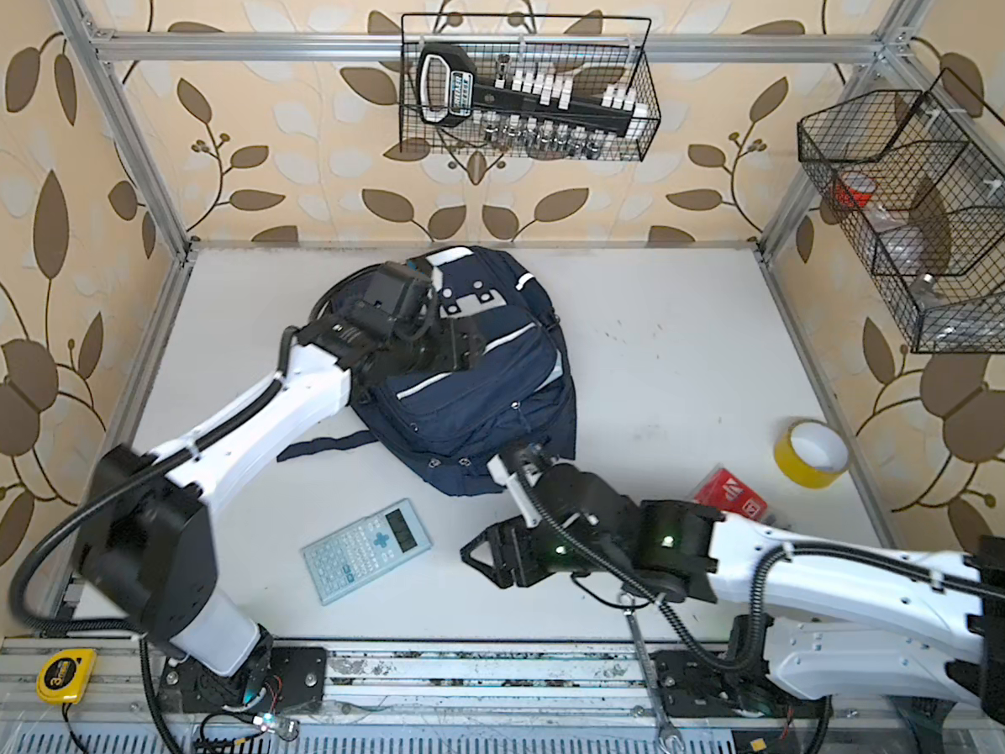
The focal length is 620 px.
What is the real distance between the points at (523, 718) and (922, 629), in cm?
45.6
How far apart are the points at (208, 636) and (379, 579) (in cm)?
30.2
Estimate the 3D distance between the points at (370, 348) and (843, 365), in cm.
89.9
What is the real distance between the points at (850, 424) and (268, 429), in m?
0.985
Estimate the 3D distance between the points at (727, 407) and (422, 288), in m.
0.616
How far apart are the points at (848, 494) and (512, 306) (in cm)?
56.9
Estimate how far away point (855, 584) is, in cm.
47.0
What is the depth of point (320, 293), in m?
0.779
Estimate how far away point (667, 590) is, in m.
0.541
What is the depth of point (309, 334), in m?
0.595
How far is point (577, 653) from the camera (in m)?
0.779
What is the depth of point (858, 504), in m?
0.896
